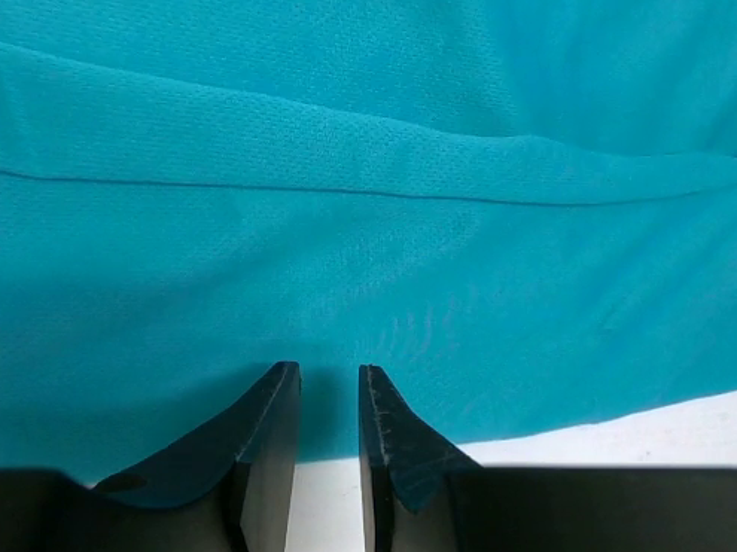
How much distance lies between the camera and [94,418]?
0.139 meters

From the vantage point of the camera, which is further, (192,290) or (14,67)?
(192,290)

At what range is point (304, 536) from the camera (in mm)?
169

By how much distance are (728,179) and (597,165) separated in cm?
7.0

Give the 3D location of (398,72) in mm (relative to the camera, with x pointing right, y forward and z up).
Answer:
(8, 159, 54)

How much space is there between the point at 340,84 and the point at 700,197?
0.492 ft

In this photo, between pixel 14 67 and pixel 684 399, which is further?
pixel 684 399

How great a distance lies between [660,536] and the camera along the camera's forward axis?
32 millimetres

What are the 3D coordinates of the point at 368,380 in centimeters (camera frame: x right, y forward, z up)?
(0.0, 12.9, -2.3)

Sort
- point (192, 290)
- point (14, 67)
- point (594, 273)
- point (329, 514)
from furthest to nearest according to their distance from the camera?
point (594, 273)
point (329, 514)
point (192, 290)
point (14, 67)

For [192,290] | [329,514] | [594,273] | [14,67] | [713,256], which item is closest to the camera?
[14,67]

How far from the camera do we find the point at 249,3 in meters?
0.139

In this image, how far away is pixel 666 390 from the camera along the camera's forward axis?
0.236 metres

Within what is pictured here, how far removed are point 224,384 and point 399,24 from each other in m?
0.106

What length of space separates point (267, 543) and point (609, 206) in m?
0.157

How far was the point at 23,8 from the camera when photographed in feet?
0.392

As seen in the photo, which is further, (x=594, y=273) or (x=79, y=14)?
(x=594, y=273)

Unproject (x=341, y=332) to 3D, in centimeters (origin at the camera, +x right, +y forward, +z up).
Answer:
(-0.8, 16.6, -1.6)

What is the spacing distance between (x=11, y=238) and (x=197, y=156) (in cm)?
4.4

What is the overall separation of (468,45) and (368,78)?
33 mm

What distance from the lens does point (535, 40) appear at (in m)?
0.178

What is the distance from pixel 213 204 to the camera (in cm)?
14.2

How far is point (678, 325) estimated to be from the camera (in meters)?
0.231
